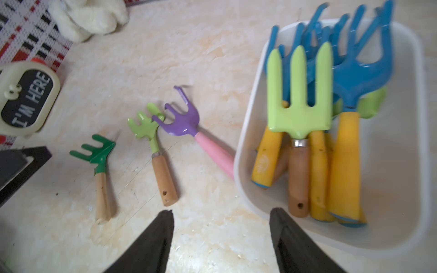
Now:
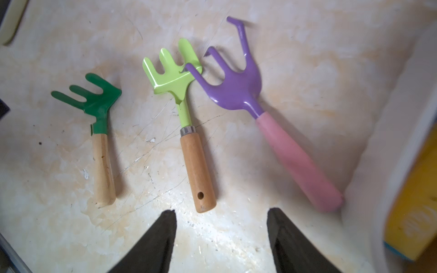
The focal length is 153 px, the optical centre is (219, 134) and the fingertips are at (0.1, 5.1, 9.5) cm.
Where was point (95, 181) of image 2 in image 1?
[96, 207]
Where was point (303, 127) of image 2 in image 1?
[225, 136]
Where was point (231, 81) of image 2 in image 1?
[179, 119]
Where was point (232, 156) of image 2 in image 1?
[187, 165]
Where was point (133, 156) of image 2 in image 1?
[123, 184]
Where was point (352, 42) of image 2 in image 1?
[243, 84]
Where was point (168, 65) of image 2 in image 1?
[143, 119]
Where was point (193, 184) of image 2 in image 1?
[160, 187]
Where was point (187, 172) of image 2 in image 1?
[157, 182]
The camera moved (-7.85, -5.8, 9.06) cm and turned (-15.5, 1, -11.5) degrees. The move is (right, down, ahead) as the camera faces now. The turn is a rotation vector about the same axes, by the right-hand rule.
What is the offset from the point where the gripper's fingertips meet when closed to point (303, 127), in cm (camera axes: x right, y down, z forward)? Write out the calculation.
In image 1: (225, 136)
Lens distortion: small
With the camera's turn undone = (225, 136) rotated by (15.5, -1, 11.5) degrees = (226, 95)
Parallax in x = 226 - 303 = -77 px
Pixels from centre = 226 - 219 = 7 px
Depth = (focal length * move right - pixels from centre * move ahead) / parallax = (153 * (-7.85) - 7 * 9.06) / (-77) = (-1201.05 - 63.42) / (-77) = -1264.47 / (-77) = 16.4 cm
Right of the camera = (x - centre x) * depth / focal length = (303 - 219) * 16.4 / 153 = 9.0 cm
Down from the camera = (y - centre y) * depth / focal length = (127 - 134) * 16.4 / 153 = -0.8 cm
From the fingertips = (right, down, depth) - fingertips = (9.0, -0.8, 16.4) - (0.1, 5.1, 9.5) = (8.9, -5.9, 6.9) cm
Between the fingers? no
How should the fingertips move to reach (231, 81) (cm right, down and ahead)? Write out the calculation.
In image 1: (179, 119)
Lens distortion: small
With the camera's turn undone = (179, 119) rotated by (15.5, -1, 11.5) degrees = (182, 66)
Parallax in x = 182 - 231 = -49 px
Pixels from centre = 182 - 219 = -37 px
Depth = (focal length * move right - pixels from centre * move ahead) / parallax = (153 * (-7.85) - (-37) * 9.06) / (-49) = (-1201.05 - (-335.22)) / (-49) = -865.83 / (-49) = 17.7 cm
Right of the camera: about 1.4 cm
Down from the camera: about -5.7 cm
From the fingertips = (right, down, depth) - fingertips = (1.4, -5.7, 17.7) - (0.1, 5.1, 9.5) = (1.3, -10.8, 8.2) cm
Between the fingers? no
